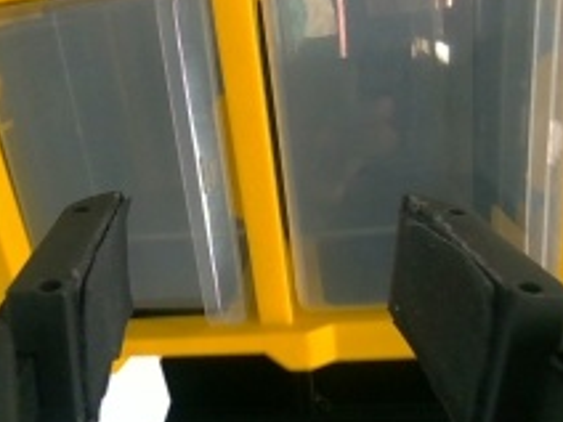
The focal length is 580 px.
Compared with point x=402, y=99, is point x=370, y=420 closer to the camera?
Nope.
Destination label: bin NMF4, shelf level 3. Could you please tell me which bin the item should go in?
The item should go in bin NMF4.
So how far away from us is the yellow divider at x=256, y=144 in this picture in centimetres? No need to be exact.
Approx. 18 centimetres.
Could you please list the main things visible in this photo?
There are clear plastic bins or drawers, a yellow frame, and two dark gripper fingers.
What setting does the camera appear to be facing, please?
A yellow storage rack
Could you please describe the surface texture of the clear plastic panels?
They look smooth and shiny, with faint reflections on them.
